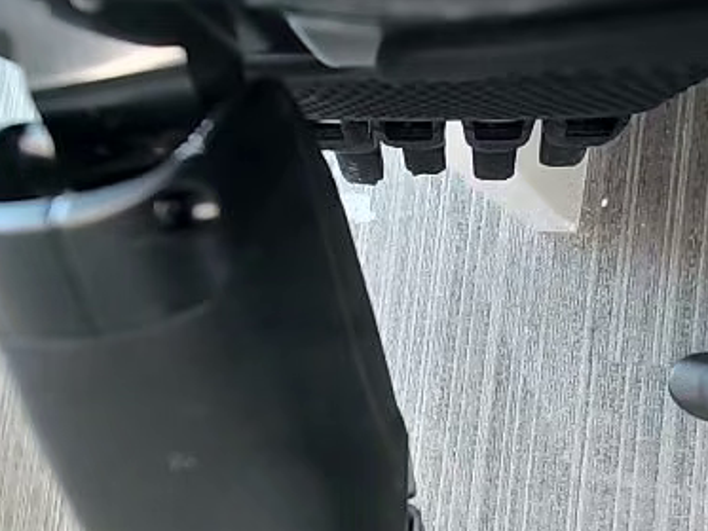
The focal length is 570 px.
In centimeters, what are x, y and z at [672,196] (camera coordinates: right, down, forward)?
(33.4, -7.4, 55.7)

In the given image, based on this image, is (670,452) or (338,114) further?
(670,452)

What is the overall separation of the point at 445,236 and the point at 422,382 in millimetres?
186

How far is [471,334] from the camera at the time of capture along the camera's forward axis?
0.674 m

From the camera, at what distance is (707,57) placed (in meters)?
0.055

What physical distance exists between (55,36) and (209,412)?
0.121 ft

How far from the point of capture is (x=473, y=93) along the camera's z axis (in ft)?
0.262

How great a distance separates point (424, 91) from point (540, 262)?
1.950 ft

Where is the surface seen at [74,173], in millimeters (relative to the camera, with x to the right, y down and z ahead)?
(-25, -8, 58)

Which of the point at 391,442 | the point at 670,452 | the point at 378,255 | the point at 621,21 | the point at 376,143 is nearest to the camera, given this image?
the point at 621,21

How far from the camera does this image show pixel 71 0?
0.055m

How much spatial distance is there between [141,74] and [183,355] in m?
0.026

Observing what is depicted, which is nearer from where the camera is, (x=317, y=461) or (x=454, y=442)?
(x=317, y=461)

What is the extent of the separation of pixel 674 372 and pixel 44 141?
1.981 ft

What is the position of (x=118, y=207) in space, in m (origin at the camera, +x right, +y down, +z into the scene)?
(-0.019, -0.005, 0.050)

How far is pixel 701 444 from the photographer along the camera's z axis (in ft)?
1.678

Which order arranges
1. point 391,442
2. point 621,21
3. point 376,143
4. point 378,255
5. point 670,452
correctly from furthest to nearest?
point 378,255
point 670,452
point 376,143
point 391,442
point 621,21

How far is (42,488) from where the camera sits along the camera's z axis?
3.596 ft

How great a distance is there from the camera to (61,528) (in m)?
1.050

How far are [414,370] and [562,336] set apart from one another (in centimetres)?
19.4

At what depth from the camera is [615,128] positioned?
0.100m

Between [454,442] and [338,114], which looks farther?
[454,442]

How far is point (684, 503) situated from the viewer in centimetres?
51.4
